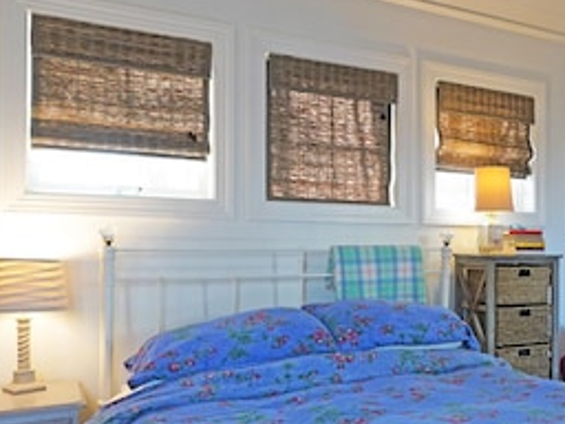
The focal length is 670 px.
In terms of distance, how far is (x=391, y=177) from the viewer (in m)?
3.53

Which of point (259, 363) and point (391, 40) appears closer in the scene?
point (259, 363)

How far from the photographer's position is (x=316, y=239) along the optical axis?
3331mm

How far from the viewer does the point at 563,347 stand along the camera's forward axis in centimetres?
382

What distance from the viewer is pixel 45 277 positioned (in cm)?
266

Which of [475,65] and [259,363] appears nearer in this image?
[259,363]

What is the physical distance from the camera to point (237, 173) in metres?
3.21

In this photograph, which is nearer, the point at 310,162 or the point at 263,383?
the point at 263,383

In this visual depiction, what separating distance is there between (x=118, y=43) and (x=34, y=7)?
313 millimetres

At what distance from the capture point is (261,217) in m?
3.24

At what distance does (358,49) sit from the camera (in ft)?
11.4

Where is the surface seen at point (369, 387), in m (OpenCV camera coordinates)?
(0.32, 0.63, 2.36)

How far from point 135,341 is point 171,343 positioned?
0.53m

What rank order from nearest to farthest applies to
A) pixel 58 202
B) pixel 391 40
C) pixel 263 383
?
pixel 263 383 → pixel 58 202 → pixel 391 40

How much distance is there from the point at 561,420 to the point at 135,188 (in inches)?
81.8

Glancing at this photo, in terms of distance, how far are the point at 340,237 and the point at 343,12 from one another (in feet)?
3.72

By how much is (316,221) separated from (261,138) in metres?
0.47

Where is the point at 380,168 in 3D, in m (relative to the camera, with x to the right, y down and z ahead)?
(0.53, -0.22, 3.51)

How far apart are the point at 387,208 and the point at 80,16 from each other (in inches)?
63.0

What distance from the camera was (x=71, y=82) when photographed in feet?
9.94

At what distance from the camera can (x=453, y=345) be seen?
2.81m

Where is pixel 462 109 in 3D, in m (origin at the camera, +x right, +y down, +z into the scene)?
(1.02, -0.58, 3.69)

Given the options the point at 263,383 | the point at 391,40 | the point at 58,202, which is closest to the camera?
the point at 263,383
